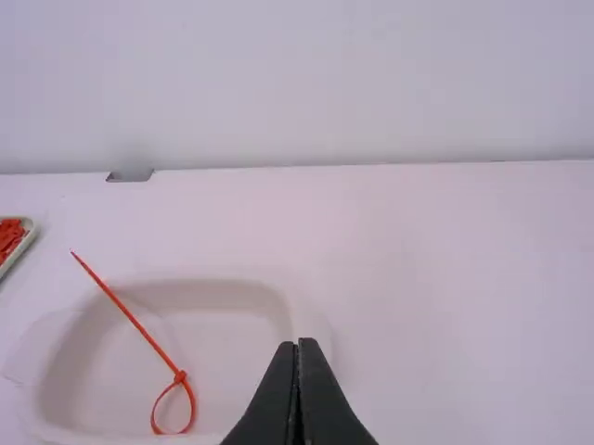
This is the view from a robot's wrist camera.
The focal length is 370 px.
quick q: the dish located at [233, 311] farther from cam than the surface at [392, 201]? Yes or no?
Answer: no
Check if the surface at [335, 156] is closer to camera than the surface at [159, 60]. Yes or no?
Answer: no
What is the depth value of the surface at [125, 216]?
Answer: 18.3 inches
